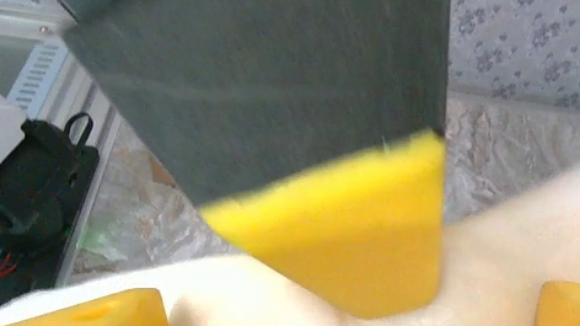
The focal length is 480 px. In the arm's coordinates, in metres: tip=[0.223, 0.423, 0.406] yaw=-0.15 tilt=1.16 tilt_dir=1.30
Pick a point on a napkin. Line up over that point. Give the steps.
Napkin: pixel (493, 322)
Spot straight below the gripper: (352, 307)
Offset right in the picture ~ 0.027 m
Offset up in the picture ~ -0.002 m
Picture right, in the arm's axes = (cos(yaw), sin(yaw)) = (cos(-0.15), sin(-0.15)) = (0.989, -0.149)
Picture up, in the arm's axes = (-sin(yaw), cos(yaw)) = (0.149, 0.989)
Move = offset right * picture right + offset up * picture up = 0.027 * (0.989, -0.149) + (-0.002) * (0.149, 0.989) = (0.026, -0.006) m
Target = tip + move = (0.223, 0.423) + (0.026, -0.006) = (0.249, 0.417) m
Distance to move = sqrt(0.026**2 + (-0.006)**2) = 0.027 m
Lined up to begin with (within 0.02 m)? 0.027 >= 0.02, so no
